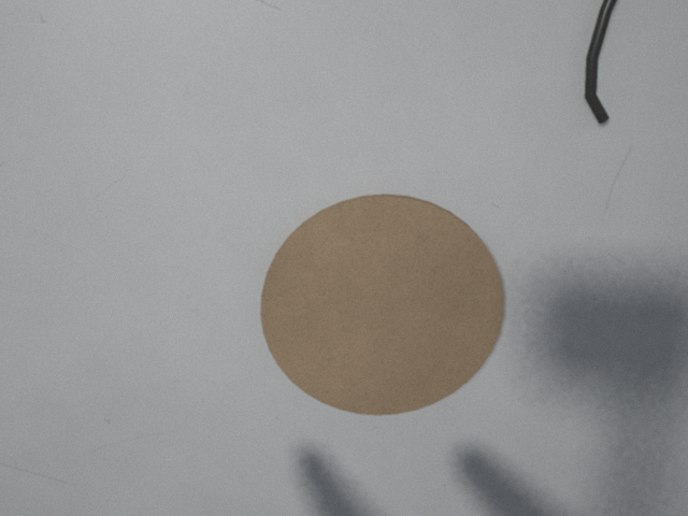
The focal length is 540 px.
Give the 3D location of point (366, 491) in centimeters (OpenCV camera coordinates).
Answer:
(1.0, 11.0, 25.5)

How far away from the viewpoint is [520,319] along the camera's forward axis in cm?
22.2

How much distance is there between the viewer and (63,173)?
19.9 cm

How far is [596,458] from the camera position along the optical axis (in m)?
0.249

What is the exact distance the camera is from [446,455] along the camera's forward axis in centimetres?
24.7

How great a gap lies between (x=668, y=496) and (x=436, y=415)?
122mm

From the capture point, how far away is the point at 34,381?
0.758 ft

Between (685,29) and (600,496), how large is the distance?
0.204 meters

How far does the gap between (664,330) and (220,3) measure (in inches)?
8.35

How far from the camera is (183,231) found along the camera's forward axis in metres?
0.207

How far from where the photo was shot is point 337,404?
0.232m

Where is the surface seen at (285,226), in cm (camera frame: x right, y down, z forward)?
(-2.2, -1.2, 20.7)

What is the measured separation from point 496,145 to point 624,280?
3.06 inches

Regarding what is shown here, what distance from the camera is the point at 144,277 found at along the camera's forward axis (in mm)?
214
